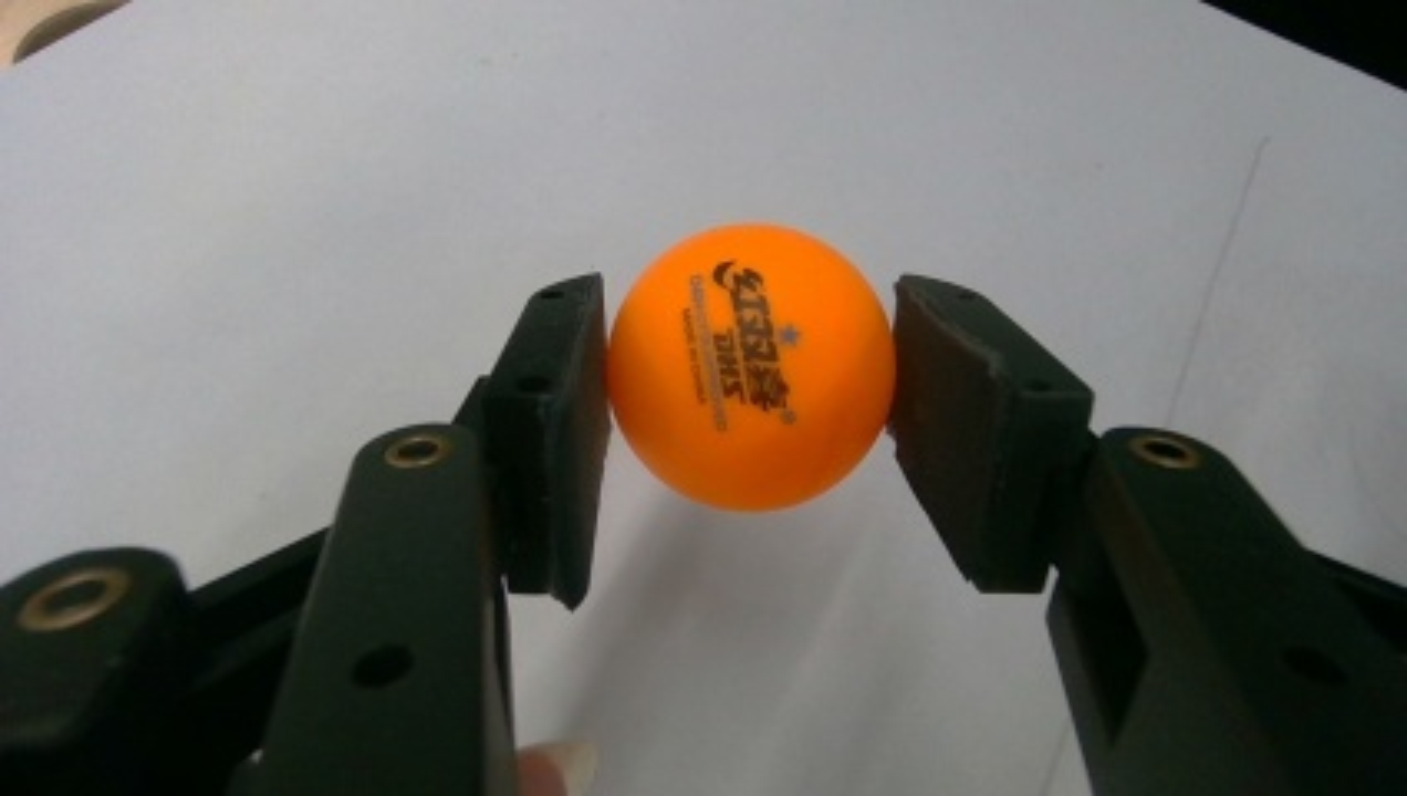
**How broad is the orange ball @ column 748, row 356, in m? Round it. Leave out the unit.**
0.04

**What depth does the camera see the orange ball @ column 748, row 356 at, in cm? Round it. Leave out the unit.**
9

